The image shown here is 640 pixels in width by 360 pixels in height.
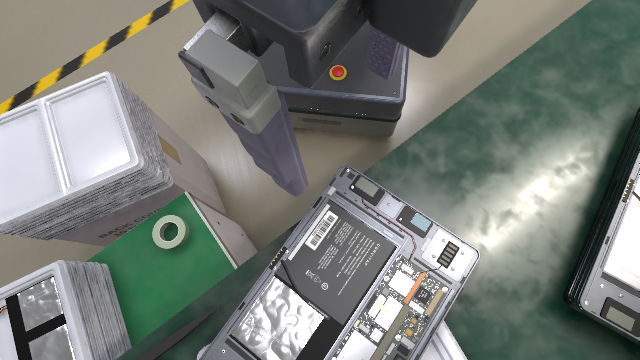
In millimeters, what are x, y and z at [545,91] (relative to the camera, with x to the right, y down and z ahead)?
(254, -100, 394)

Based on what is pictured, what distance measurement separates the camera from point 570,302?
320 mm

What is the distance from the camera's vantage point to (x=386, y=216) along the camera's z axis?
344 mm

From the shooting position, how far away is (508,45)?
4.167ft

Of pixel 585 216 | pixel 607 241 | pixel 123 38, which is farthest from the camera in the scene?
pixel 123 38

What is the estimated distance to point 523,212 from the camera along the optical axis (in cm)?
35.7

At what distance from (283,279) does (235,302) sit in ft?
0.189

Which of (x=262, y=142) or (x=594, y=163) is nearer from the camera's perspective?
(x=262, y=142)

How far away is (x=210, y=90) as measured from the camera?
9.5cm

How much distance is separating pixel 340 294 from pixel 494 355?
0.152 m

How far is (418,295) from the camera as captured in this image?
0.323m

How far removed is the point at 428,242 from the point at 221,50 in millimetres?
295

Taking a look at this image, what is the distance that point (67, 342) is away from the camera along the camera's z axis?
0.546m

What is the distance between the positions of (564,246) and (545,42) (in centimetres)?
23.8

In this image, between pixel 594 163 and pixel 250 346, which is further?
pixel 594 163

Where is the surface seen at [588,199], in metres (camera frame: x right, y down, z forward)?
(0.275, 0.020, 0.358)

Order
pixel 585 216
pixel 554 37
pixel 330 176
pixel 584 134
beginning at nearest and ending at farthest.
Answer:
pixel 585 216 → pixel 584 134 → pixel 554 37 → pixel 330 176

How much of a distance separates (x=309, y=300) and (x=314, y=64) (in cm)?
27.9

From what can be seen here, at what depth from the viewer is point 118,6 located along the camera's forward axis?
140.0 cm

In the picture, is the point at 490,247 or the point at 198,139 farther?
the point at 198,139

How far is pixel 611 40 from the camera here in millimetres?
409

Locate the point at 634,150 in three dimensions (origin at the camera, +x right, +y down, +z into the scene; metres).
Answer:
(0.310, -0.029, 0.345)

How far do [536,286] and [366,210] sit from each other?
178mm
